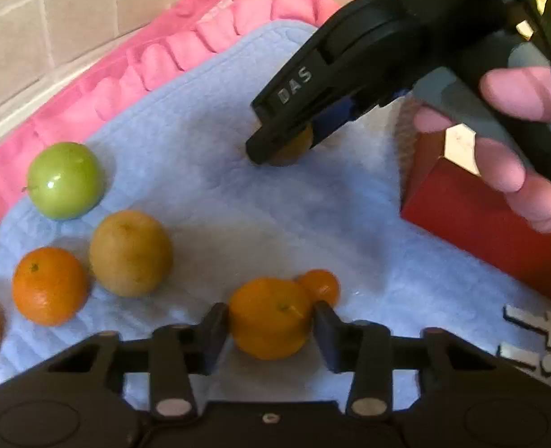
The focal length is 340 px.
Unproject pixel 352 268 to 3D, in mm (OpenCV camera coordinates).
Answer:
(46, 27, 199)

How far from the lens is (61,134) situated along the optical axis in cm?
21.1

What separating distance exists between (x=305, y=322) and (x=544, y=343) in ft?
0.693

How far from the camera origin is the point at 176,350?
0.083m

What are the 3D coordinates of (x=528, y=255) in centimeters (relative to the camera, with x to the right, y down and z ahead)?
(18.8, 2.2, 19.7)

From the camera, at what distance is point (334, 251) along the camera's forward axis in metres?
0.203

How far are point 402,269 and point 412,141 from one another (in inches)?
5.70

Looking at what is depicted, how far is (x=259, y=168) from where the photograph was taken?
232mm

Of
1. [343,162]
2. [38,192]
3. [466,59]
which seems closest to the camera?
[466,59]

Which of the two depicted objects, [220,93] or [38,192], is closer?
[38,192]

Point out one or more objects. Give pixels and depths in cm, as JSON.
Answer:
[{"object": "small orange fruit", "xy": [318, 285], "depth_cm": 16.8}, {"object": "red tray", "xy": [493, 221], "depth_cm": 19.4}, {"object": "large orange", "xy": [270, 317], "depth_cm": 13.0}]

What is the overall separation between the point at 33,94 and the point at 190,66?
149 millimetres

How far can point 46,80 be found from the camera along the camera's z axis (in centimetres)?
21.4

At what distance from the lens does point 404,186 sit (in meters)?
0.253

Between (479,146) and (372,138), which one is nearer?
(479,146)

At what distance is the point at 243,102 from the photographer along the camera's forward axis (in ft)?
0.895

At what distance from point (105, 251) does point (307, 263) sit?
11.2cm

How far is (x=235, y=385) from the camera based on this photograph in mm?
146
